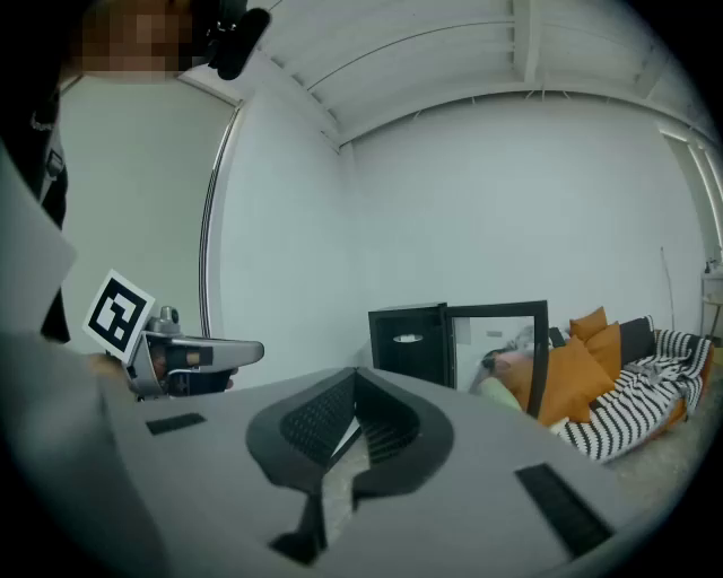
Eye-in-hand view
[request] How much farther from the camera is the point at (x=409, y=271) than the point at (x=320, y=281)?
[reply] 17.2 centimetres
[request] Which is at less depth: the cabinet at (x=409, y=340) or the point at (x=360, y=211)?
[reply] the cabinet at (x=409, y=340)
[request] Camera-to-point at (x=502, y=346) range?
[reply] 46.6 centimetres
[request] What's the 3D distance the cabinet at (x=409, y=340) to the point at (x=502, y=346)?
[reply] 43.9 centimetres
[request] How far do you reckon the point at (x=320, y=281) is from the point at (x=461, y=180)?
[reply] 127.3 centimetres
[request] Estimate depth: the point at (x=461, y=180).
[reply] 105.2 centimetres
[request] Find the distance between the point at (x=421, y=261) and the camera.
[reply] 120.7 centimetres
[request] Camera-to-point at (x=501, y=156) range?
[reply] 88.6 centimetres
